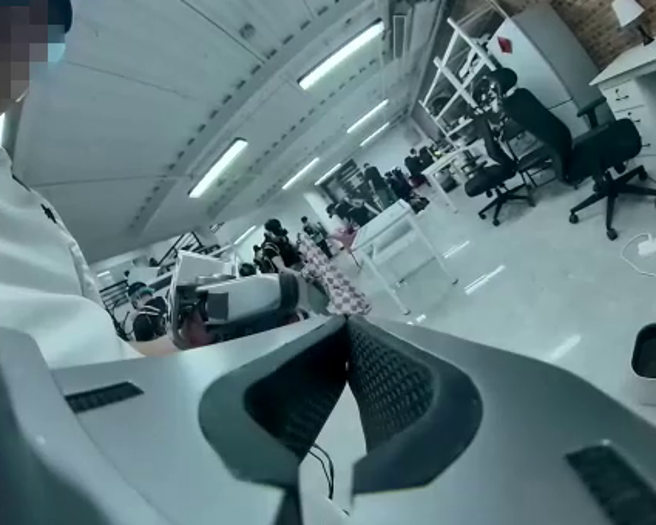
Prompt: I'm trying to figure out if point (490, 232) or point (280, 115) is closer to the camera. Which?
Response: point (490, 232)

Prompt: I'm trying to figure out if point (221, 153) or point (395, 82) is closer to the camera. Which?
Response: point (221, 153)

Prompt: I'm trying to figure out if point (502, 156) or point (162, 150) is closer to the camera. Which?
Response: point (502, 156)

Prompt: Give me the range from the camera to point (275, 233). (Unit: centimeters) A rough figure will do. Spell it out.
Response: two hundred fifty-five centimetres

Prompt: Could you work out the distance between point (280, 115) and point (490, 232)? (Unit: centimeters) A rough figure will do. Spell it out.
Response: three hundred thirty-five centimetres

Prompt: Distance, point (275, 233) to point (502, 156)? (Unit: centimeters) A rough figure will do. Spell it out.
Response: two hundred forty-seven centimetres

